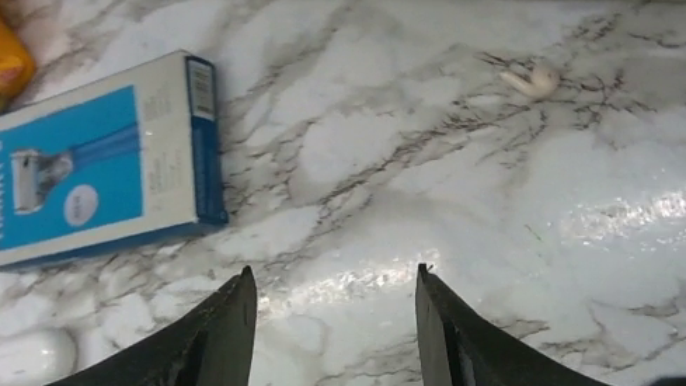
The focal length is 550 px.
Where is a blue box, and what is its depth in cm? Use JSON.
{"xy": [105, 167], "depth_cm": 36.4}
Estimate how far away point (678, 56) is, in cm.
27.7
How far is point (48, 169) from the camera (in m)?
0.383
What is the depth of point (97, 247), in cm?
36.4
